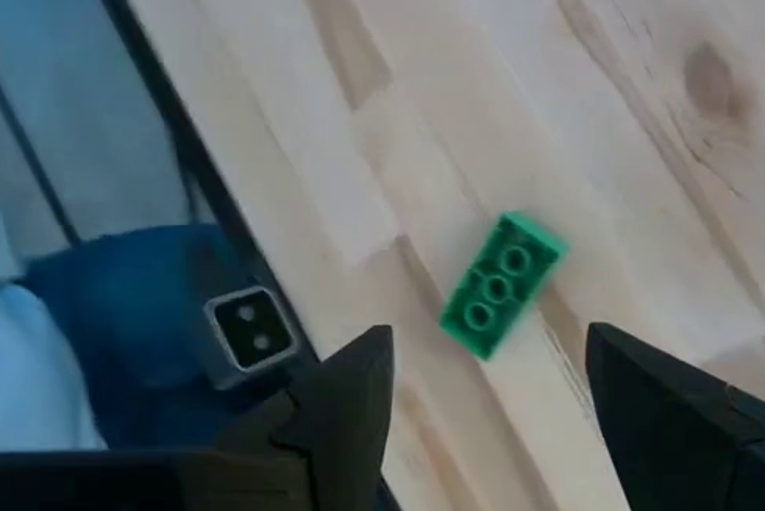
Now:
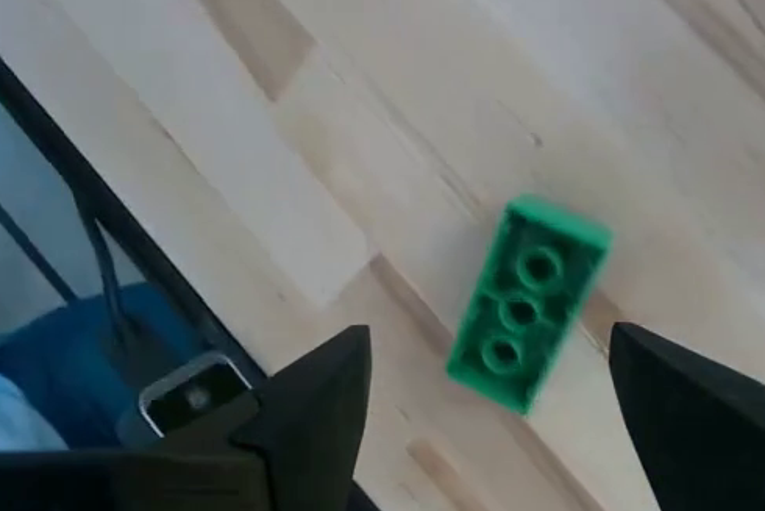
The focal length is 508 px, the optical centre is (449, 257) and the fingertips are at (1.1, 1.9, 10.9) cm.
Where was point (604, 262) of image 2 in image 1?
[557, 265]
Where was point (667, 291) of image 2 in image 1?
[596, 292]
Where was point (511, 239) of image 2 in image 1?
[500, 238]
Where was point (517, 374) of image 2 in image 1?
[486, 331]
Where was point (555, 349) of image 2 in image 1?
[514, 318]
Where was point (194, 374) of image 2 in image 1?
[245, 295]
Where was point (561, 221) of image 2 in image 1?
[535, 232]
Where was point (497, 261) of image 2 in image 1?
[487, 251]
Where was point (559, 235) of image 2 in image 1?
[532, 241]
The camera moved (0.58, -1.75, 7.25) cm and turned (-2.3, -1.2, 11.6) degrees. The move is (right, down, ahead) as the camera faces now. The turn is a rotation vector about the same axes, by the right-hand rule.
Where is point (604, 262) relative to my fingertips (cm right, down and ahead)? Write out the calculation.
Same point in image 1: (557, 265)
Lens distortion: small
Corrected for the turn = (557, 265) rotated by (2.3, 1.2, -11.6) degrees = (566, 222)
Parallax in y = 222 - 262 = -40 px
Pixels from centre = 222 - 257 = -35 px
Depth = (focal length * move down - pixels from centre * move ahead) / parallax = (508 * (-1.75) - (-35) * 7.25) / (-40) = (-889 - (-253.75)) / (-40) = -635.25 / (-40) = 15.9 cm
Right of the camera = (x - centre x) * depth / focal length = (604 - 449) * 15.9 / 508 = 4.9 cm
Down from the camera = (y - centre y) * depth / focal length = (262 - 257) * 15.9 / 508 = 0.2 cm
Offset = (right, down, depth) - fingertips = (4.9, 0.2, 15.9) - (1.1, 1.9, 10.9) = (3.8, -1.7, 5.0) cm
Between the fingers? no
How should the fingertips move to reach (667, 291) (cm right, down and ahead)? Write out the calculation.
Same point in image 1: (596, 292)
Lens distortion: small
Corrected for the turn = (596, 292) rotated by (2.3, 1.2, -11.6) degrees = (609, 240)
Parallax in x = 609 - 667 = -58 px
Pixels from centre = 609 - 449 = 160 px
Depth = (focal length * move right - pixels from centre * move ahead) / parallax = (508 * 0.58 - 160 * 7.25) / (-58) = (294.64 - 1160) / (-58) = -865.36 / (-58) = 14.9 cm
Right of the camera = (x - centre x) * depth / focal length = (667 - 449) * 14.9 / 508 = 6.4 cm
Down from the camera = (y - centre y) * depth / focal length = (291 - 257) * 14.9 / 508 = 1.0 cm
Offset = (right, down, depth) - fingertips = (6.4, 1.0, 14.9) - (1.1, 1.9, 10.9) = (5.3, -0.9, 4.0) cm
Between the fingers? no
